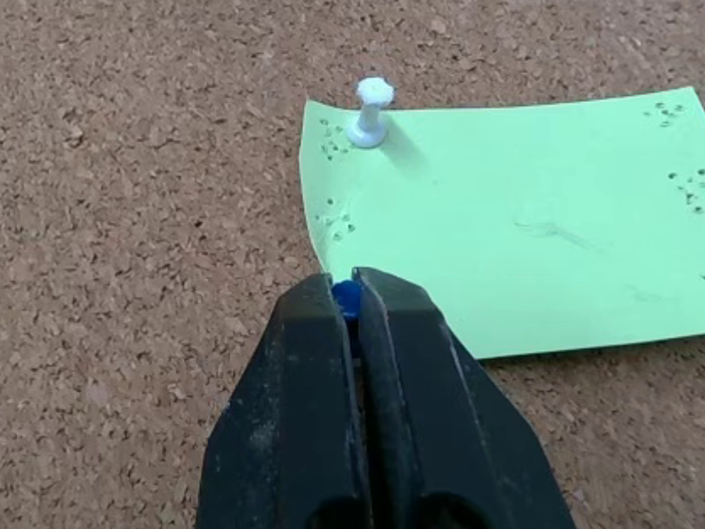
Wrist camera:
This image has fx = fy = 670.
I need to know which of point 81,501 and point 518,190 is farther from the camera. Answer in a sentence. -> Point 518,190 is deeper.
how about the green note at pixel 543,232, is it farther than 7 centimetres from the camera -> Yes
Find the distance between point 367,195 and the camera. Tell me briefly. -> Somewhere near 12.1 centimetres.
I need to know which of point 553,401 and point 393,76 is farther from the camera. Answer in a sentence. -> It's point 393,76.
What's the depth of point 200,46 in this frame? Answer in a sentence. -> The camera is 13.4 centimetres from point 200,46.
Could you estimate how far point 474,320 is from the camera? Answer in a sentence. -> I'd say 11.1 centimetres.
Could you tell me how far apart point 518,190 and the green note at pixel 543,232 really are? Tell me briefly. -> Close to 0.9 centimetres.
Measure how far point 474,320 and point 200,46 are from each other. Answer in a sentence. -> My estimate is 7.8 centimetres.
